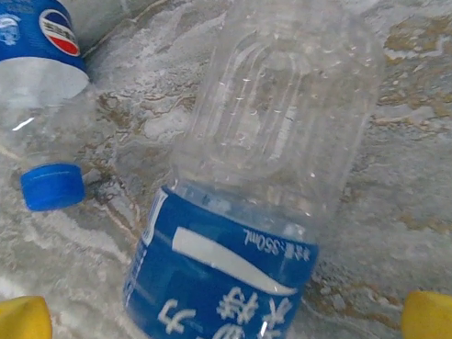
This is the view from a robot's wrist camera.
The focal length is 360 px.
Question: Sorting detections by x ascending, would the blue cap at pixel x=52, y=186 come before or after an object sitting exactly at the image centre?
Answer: before

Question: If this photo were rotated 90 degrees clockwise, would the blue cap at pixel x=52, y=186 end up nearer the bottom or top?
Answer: top

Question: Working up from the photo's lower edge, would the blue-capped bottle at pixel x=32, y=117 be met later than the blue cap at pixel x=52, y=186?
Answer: yes

